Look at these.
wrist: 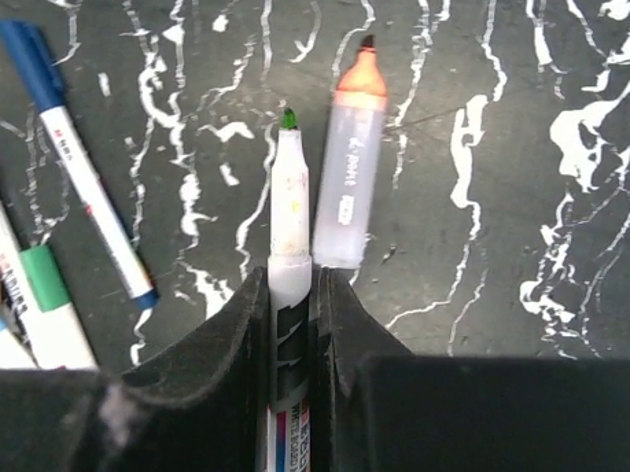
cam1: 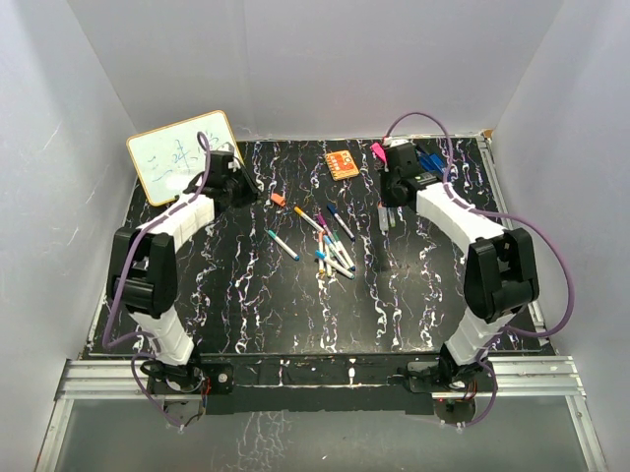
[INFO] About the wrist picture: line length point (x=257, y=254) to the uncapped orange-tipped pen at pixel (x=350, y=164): 6.3 centimetres
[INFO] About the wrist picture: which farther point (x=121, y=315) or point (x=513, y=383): point (x=121, y=315)
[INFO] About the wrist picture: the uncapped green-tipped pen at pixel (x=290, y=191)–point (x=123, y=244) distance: 13.9 centimetres
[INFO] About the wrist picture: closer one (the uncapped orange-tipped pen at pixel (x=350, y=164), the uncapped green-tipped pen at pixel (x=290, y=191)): the uncapped green-tipped pen
